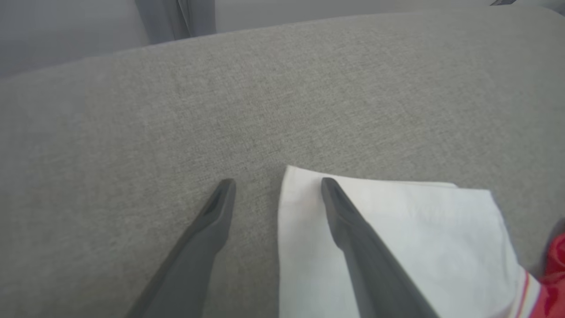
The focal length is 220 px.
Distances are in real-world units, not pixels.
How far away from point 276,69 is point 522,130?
21.8cm

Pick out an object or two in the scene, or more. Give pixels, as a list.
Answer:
- white sleeve [397,229]

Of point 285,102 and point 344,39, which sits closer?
point 285,102

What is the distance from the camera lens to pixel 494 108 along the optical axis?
17.2 cm

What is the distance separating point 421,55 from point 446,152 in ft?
0.256

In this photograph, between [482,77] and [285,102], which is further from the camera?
[482,77]

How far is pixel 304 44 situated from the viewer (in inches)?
5.61

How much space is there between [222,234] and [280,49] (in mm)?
115

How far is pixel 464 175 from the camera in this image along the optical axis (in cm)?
15.7

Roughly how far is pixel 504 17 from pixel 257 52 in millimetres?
318

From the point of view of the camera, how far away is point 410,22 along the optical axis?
17.7cm

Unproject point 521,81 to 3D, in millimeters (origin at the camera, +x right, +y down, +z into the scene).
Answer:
(239, -87, 202)

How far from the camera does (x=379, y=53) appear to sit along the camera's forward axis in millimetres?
157

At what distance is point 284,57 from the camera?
0.135 m

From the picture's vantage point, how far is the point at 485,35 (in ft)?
0.670

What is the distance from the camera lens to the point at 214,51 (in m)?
0.127

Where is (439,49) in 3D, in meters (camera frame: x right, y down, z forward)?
(0.130, -0.098, 0.174)

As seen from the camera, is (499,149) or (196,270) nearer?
(196,270)
